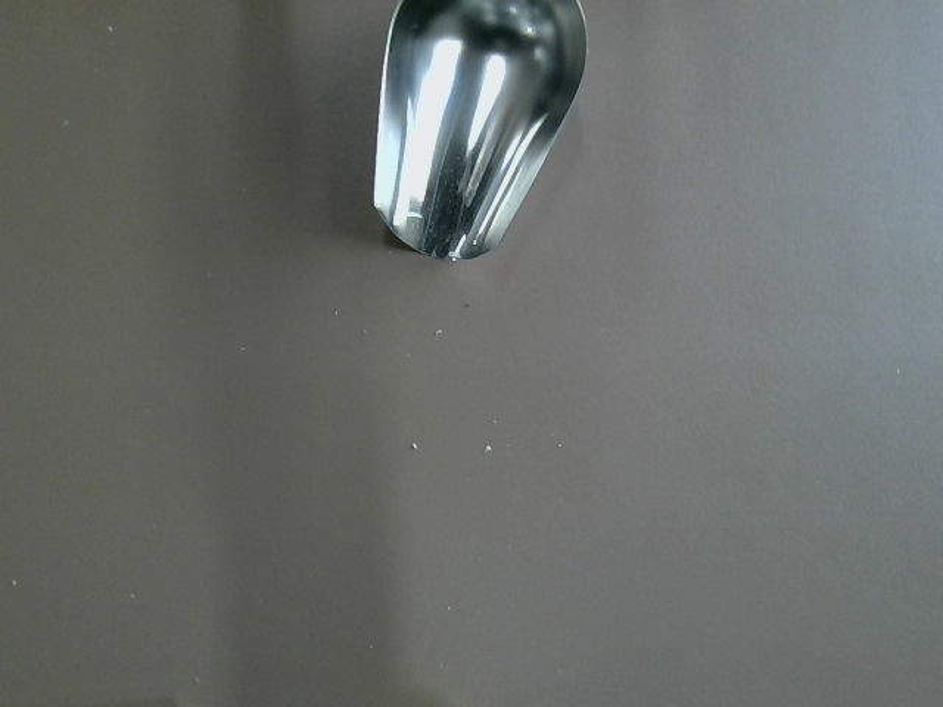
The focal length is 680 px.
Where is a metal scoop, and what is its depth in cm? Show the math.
Pixel: (482, 74)
Opposite edges: (380, 119), (555, 132)
Size in the image = sqrt((555 - 380)^2 + (132 - 119)^2) = 175 px
Physical size ≈ 8.8 cm
Distance = focal length * physical size / size in the image = 680 * 8.8 / 175 = 34.2 cm
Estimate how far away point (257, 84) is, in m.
0.377
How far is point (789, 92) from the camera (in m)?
0.374
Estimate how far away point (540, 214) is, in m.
0.373
